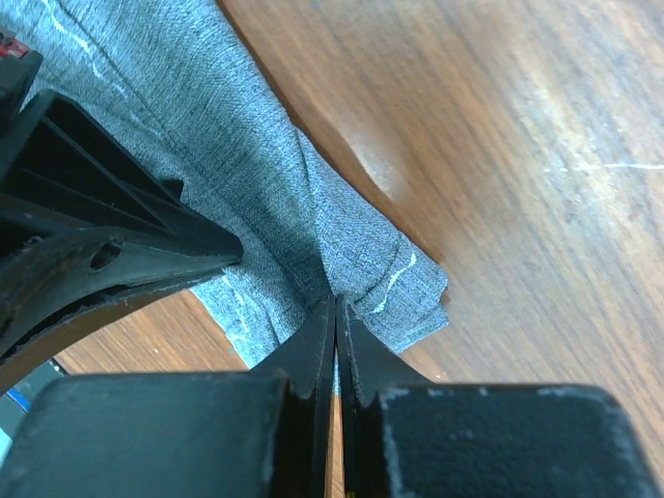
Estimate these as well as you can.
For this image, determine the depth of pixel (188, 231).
around 13.8 cm
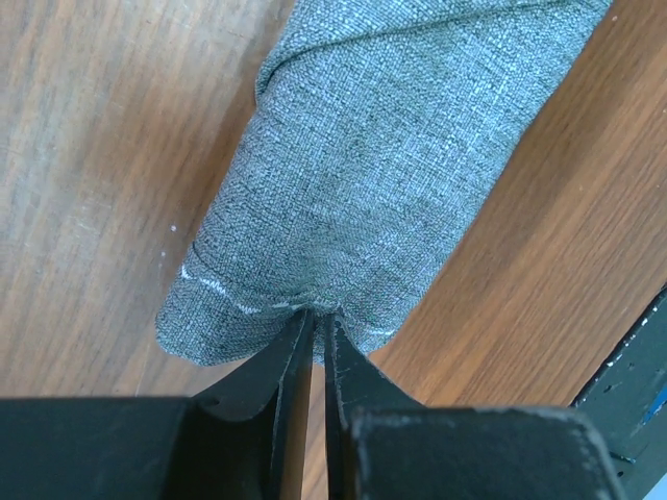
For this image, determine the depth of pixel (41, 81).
around 11.0 cm
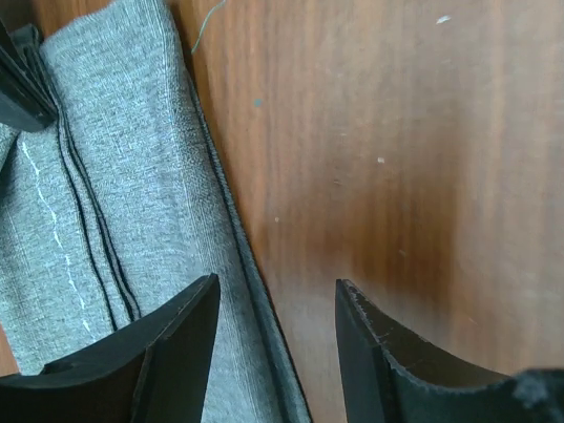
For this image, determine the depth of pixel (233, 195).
around 17.5 cm
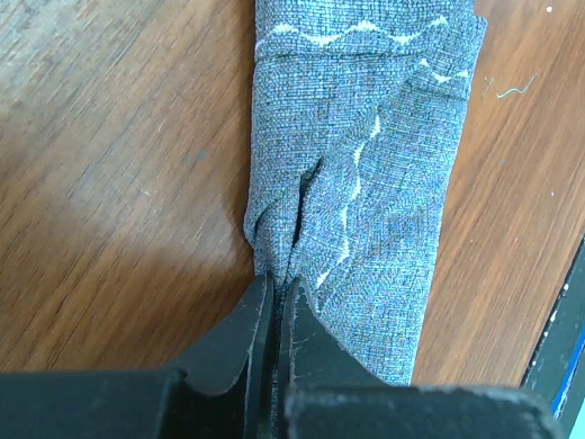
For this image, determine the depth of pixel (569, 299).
around 32.0 cm
